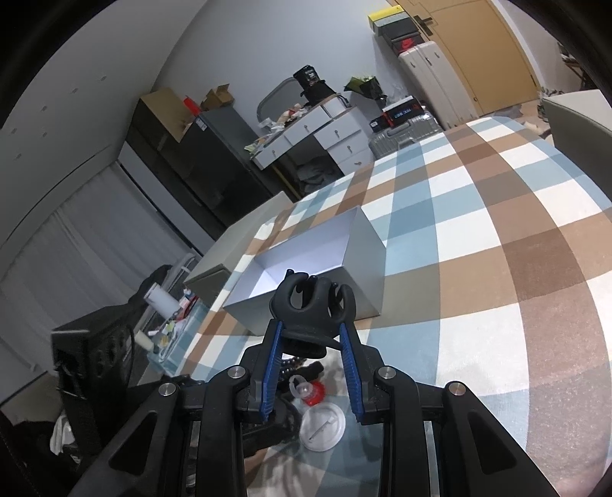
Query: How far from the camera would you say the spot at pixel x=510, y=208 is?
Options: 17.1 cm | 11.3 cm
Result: 17.1 cm
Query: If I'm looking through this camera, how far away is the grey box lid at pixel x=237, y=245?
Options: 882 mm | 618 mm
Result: 618 mm
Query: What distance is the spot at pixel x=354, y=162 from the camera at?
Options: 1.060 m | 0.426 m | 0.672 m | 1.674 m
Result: 1.674 m
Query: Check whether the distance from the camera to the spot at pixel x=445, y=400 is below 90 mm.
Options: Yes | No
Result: Yes
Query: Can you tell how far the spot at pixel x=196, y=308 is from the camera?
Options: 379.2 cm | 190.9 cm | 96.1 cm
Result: 96.1 cm
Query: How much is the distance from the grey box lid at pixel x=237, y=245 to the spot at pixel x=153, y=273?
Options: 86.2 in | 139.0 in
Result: 86.2 in
